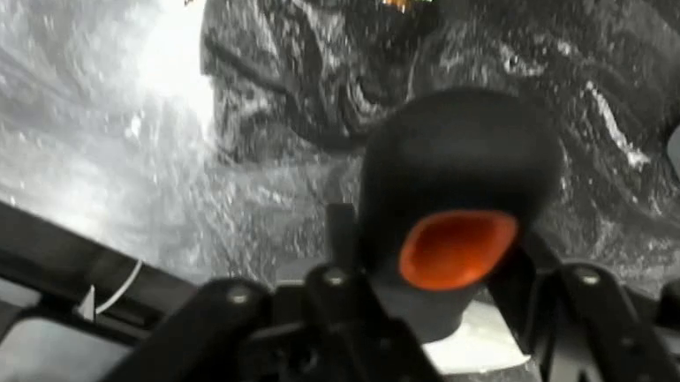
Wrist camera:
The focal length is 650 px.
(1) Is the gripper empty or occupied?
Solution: Occupied by an object
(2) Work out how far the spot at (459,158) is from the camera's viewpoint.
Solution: about 126 mm
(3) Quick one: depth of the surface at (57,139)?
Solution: about 402 mm
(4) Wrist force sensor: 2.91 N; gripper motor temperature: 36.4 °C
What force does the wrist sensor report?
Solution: 2.91 N
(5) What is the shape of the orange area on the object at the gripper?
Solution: The orange area is a rounded, roughly oval shape.
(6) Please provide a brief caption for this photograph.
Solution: Black and orange object above a marbled surface
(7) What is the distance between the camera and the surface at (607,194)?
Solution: about 517 mm
